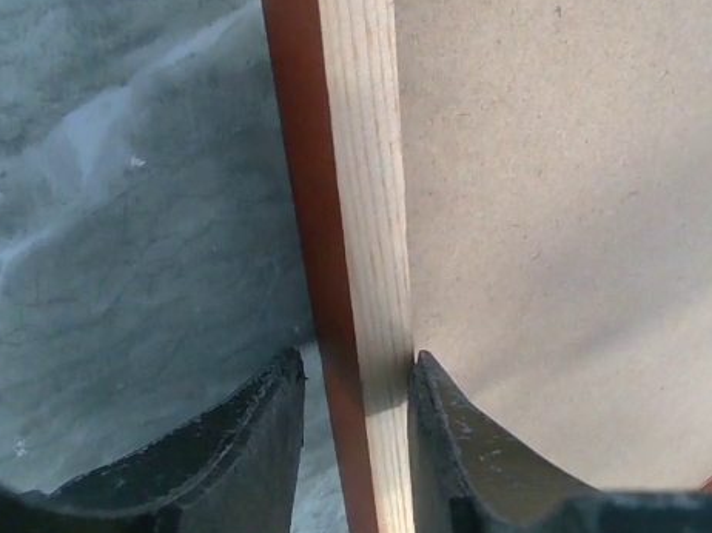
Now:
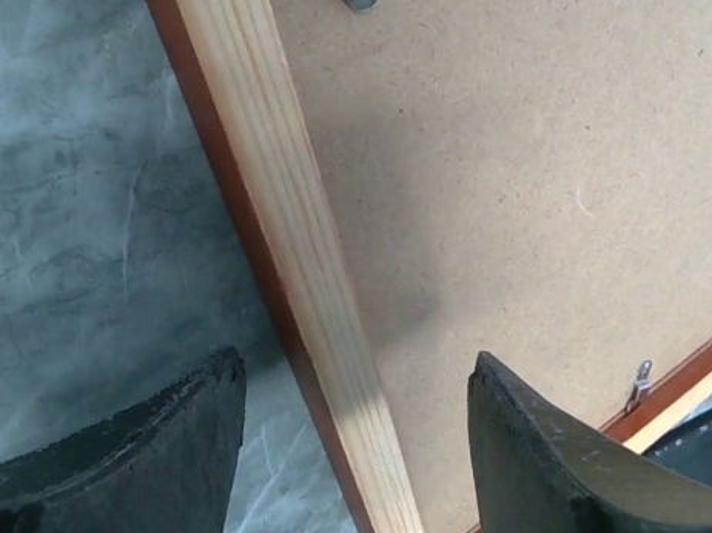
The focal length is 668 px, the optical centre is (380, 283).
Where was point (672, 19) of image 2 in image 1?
[652, 375]
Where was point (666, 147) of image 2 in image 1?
[636, 438]
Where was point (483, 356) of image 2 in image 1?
on the gripper
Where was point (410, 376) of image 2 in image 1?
out of view
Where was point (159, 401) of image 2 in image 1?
on the gripper
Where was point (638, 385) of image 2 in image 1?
out of view
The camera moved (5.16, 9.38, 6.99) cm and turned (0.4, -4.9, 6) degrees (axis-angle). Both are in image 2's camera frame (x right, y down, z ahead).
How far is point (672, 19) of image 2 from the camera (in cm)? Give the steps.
Match in image 1: (652, 375)
Lens distortion: small
With the camera's turn undone = (652, 375) rotated by (-0.4, 4.9, -6) degrees = (730, 350)
Shift in y = 350 - 19 = 331 px
Pixels from centre = 350 - 283 = 67 px
Depth = (focal length * move down - pixels from centre * move ahead) / shift = (668 * 9.38 - 67 * 6.99) / 331 = (6265.84 - 468.33) / 331 = 5797.51 / 331 = 17.5 cm
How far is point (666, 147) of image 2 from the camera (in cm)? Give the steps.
Match in image 1: (636, 438)
Lens distortion: small
With the camera's turn undone = (636, 438) rotated by (-0.4, 4.9, -6) degrees = (720, 417)
Shift in y = 417 - 147 = 270 px
Pixels from centre = 417 - 283 = 134 px
Depth = (focal length * move down - pixels from centre * move ahead) / shift = (668 * 9.38 - 134 * 6.99) / 270 = (6265.84 - 936.66) / 270 = 5329.18 / 270 = 19.7 cm
